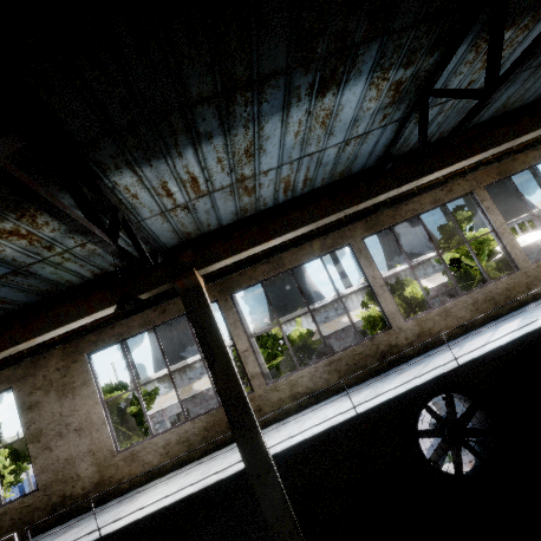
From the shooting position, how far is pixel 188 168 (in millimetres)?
7144

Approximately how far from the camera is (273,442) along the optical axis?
8.22 metres

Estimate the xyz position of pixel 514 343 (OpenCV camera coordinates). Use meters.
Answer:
(5.06, 1.49, 8.08)

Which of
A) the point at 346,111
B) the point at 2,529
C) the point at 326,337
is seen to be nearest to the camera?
the point at 346,111

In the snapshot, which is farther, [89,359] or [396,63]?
[89,359]

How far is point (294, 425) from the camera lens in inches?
347

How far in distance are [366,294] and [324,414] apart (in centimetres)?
1963

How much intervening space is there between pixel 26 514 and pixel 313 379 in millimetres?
7663

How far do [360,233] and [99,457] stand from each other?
9043mm

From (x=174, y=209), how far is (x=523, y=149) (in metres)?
10.6

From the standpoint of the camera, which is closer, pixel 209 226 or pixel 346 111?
pixel 346 111

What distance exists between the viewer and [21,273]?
832 centimetres

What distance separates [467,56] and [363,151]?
311cm

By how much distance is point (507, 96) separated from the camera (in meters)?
10.7

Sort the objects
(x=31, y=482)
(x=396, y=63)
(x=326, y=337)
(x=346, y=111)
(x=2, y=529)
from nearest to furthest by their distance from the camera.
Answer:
(x=396, y=63) → (x=346, y=111) → (x=2, y=529) → (x=326, y=337) → (x=31, y=482)

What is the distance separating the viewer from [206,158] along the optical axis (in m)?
7.09

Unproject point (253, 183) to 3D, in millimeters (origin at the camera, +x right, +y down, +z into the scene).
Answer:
(-425, -2114, 9019)

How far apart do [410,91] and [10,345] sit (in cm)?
952

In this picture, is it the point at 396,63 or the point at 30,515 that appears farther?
the point at 30,515

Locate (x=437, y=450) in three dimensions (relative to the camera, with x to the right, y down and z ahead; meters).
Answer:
(4.21, 4.52, 9.92)

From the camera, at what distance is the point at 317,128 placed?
7789mm

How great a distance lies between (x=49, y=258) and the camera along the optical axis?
8183 millimetres

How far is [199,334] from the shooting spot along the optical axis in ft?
24.1
